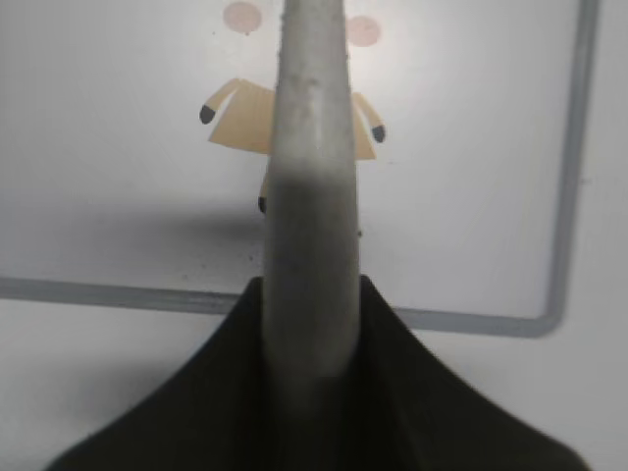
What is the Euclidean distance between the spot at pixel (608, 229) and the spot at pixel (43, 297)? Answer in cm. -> 22.0
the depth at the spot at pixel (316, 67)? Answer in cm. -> 8.2
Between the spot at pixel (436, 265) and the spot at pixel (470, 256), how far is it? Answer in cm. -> 1.4
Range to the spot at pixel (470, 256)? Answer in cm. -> 18.6
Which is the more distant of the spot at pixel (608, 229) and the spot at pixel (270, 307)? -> spot at pixel (608, 229)
